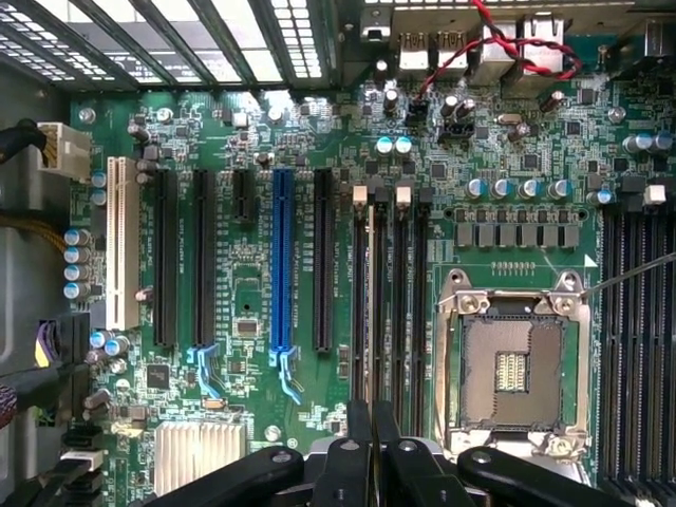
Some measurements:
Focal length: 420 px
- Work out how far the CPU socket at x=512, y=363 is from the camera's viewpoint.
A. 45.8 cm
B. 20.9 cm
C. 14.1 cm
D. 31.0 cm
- B
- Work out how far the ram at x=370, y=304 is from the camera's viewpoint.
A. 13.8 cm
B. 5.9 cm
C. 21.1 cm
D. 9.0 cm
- C
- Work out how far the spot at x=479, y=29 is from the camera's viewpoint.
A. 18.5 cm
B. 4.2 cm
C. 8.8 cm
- A
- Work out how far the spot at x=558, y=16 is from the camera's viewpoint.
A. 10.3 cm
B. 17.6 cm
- B
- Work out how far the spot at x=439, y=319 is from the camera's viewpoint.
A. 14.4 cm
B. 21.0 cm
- B
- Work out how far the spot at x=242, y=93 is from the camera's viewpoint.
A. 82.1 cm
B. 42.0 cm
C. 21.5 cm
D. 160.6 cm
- C
